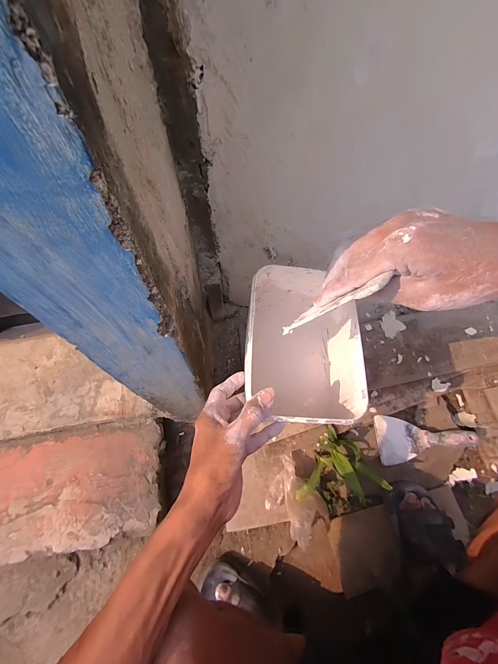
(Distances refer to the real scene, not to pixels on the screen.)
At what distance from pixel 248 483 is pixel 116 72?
641 millimetres

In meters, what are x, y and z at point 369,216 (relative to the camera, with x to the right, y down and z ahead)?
(0.197, -0.188, 0.460)

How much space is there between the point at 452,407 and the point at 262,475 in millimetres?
482

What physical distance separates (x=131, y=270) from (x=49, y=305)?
0.079 meters

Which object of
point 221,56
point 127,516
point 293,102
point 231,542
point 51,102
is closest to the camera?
point 51,102

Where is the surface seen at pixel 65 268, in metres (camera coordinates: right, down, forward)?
(-0.108, -0.037, 0.165)

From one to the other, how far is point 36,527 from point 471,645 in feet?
2.103

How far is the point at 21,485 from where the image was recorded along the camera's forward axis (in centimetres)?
53.9

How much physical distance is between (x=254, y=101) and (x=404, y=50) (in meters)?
0.175

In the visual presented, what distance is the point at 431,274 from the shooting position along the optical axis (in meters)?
0.185

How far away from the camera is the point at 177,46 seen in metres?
0.267

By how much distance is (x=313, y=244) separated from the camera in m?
0.517

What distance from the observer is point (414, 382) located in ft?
2.006

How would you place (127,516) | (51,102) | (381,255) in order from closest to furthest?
(51,102)
(381,255)
(127,516)

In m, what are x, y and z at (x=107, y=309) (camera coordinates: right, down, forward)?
(-0.105, -0.017, 0.207)

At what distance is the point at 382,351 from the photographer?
0.623 metres

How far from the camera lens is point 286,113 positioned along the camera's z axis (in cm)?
32.6

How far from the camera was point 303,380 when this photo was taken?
1.310 feet

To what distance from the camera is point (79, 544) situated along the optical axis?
500 mm

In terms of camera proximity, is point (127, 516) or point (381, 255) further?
point (127, 516)

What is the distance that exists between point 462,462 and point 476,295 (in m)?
0.663

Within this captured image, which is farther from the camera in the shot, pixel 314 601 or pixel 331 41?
pixel 314 601

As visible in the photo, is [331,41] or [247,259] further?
[247,259]
